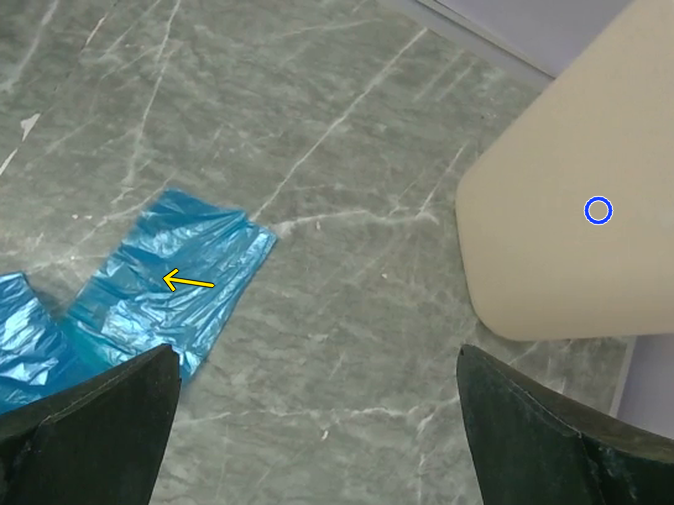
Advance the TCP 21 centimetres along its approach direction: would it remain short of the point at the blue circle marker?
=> No.
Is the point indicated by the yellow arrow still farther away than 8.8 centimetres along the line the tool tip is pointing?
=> Yes.
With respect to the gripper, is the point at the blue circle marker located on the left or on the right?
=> right
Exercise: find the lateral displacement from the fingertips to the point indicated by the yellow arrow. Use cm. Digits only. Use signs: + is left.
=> +13.9
